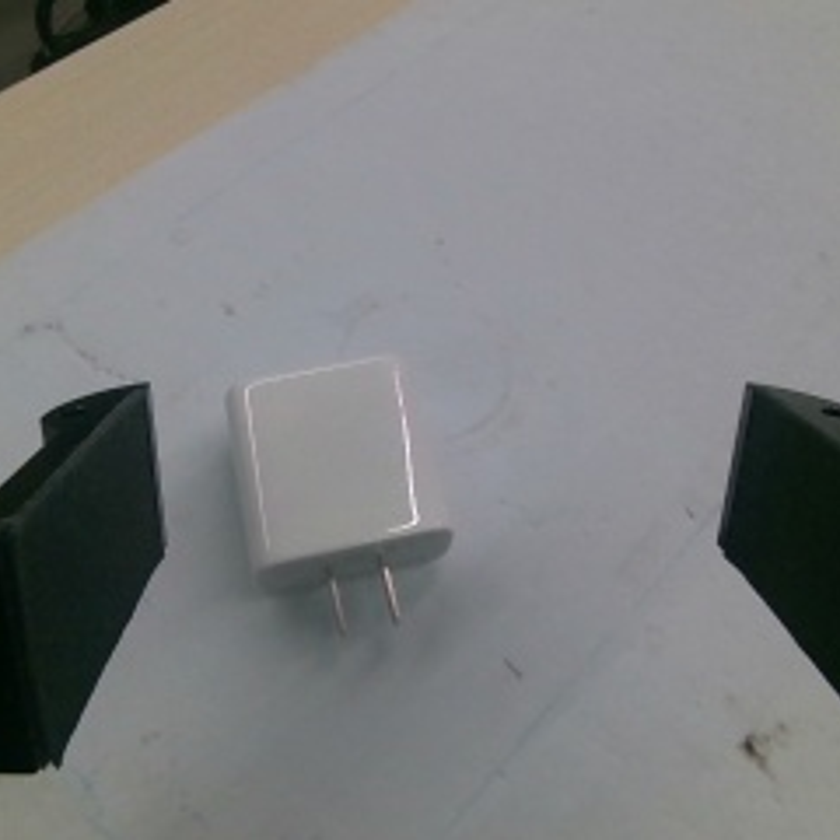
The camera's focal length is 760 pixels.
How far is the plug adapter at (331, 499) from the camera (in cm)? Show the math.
Real size ≈ 4.4 cm
Edge pixels: (244, 517), (433, 479)
Size in pixels = √((433 − 244)² + (517 − 479)²) = 193 px
Depth = focal length × real size / size in pixels = 760 × 4.4 / 193 = 17.3 cm
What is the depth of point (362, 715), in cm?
17.5
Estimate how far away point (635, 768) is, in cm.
17.2
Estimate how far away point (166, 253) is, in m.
0.236
